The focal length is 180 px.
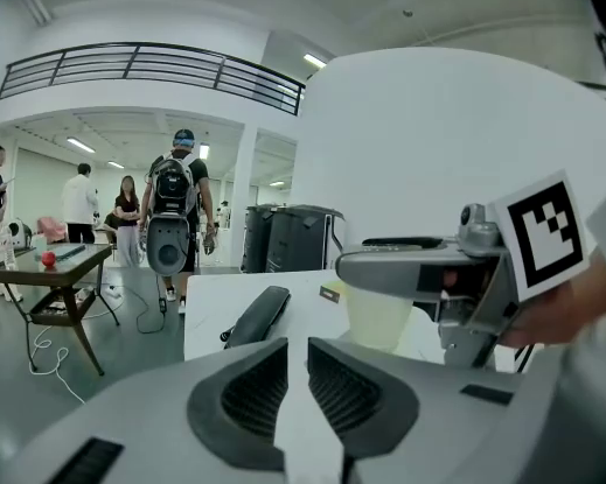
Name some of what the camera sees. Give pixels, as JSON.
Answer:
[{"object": "cup", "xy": [378, 317]}]

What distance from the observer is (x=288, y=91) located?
2852 millimetres

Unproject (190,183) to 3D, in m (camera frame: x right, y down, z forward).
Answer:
(-0.852, -0.459, 1.180)

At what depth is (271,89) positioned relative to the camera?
267.8cm

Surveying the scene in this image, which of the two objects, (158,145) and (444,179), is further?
(158,145)

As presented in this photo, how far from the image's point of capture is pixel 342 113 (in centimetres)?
206.0

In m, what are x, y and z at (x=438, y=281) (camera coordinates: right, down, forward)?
(0.090, 0.025, 0.099)

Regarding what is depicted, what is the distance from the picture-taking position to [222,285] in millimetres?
457

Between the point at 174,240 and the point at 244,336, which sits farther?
the point at 174,240

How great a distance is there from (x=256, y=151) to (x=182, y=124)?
1725mm

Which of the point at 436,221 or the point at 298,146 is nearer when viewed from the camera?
the point at 436,221

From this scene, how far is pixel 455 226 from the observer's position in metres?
1.081

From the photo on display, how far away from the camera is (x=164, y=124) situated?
233.9cm

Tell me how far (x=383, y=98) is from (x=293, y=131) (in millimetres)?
1729

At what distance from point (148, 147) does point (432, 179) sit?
18.722 feet

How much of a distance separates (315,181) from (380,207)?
116.6cm

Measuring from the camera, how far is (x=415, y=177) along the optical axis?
1.347 metres

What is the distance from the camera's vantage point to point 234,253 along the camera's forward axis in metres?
2.746
